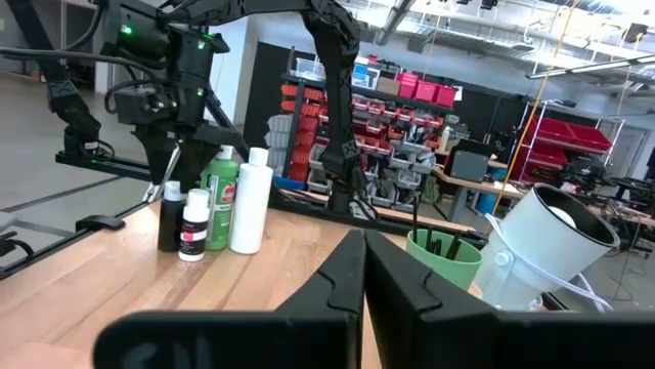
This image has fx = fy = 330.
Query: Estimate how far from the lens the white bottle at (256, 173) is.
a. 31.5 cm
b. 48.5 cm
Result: b
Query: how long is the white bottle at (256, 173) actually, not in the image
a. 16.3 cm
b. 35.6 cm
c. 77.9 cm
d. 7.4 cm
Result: a
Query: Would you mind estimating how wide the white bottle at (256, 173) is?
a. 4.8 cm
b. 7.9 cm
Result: a
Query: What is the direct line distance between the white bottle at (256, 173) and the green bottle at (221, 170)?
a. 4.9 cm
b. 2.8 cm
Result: a
